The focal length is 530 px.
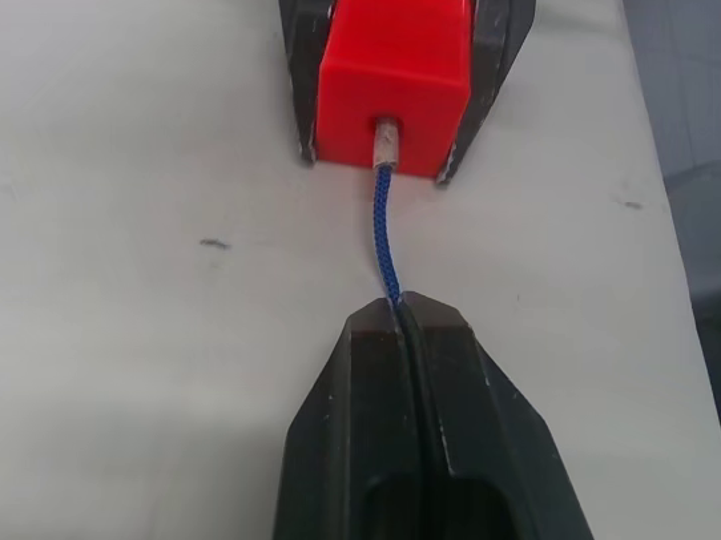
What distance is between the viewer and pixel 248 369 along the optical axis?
0.338 ft

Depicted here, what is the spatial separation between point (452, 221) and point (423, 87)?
0.105 feet

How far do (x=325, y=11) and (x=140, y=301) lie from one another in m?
0.072

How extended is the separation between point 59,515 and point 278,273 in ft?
0.193

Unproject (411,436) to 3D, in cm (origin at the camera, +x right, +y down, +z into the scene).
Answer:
(0.6, 2.0, 6.2)

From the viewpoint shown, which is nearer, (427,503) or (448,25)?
(427,503)

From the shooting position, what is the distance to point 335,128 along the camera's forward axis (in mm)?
115

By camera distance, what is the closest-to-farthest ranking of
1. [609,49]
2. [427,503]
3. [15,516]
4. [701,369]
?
[427,503] < [15,516] < [701,369] < [609,49]

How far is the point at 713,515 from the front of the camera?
0.336 ft

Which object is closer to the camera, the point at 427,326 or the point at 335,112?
the point at 427,326

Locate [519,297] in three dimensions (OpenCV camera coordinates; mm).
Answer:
(34, 6, 114)

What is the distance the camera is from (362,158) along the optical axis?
0.122 m

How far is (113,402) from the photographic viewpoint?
9.8 centimetres

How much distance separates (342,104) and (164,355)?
0.205 ft

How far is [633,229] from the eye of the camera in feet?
0.426

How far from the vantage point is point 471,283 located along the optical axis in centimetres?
11.3

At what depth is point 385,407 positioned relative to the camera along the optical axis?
0.064 metres

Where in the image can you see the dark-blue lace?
(385, 232)
